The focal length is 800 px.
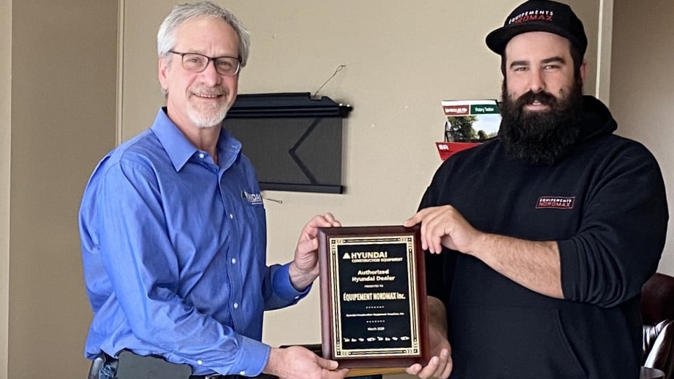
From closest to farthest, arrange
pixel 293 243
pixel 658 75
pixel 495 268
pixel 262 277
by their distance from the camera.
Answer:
pixel 495 268, pixel 262 277, pixel 293 243, pixel 658 75

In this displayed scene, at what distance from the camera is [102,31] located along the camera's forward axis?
416 cm

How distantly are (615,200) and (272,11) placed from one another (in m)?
2.47

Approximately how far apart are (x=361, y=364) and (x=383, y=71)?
6.22 ft

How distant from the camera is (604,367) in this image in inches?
68.1

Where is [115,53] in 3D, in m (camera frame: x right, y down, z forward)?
(-1.17, -0.72, 4.25)

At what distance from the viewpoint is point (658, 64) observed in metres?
5.55

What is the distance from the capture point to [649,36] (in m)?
5.57

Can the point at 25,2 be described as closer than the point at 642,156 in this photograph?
No

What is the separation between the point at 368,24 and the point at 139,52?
1393 mm

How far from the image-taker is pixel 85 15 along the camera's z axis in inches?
159

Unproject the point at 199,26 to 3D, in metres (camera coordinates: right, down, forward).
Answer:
(-0.31, -0.37, 1.80)

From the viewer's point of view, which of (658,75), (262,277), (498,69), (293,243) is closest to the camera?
(262,277)

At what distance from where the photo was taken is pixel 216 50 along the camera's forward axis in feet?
5.91

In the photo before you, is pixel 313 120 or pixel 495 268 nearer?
pixel 495 268

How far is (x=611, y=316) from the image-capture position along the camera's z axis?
5.73 ft

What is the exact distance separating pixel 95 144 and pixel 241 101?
2.88 ft

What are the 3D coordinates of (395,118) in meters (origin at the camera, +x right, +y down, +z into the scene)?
(0.25, -0.31, 3.45)

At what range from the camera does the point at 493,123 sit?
3082mm

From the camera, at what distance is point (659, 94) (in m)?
5.55

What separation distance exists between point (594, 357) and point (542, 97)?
599 millimetres

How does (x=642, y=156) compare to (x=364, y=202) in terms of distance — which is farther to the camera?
(x=364, y=202)

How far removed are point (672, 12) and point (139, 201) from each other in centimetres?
486
